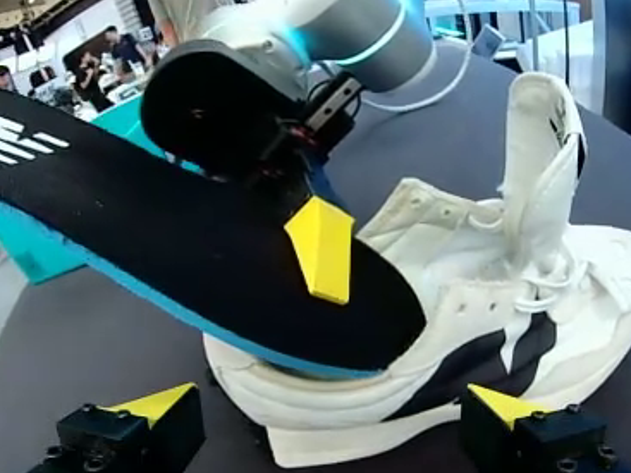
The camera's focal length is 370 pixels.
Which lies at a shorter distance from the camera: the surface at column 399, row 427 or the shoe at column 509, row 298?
The shoe at column 509, row 298 is nearer.
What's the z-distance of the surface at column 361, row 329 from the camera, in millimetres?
Depth: 138 millimetres.
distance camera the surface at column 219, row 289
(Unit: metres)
About 0.112 metres from the camera.
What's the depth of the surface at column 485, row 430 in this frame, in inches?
Roughly 3.1 inches from the viewpoint.
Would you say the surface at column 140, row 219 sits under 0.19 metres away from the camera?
Yep.
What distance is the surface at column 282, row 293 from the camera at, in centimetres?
12.8 centimetres.
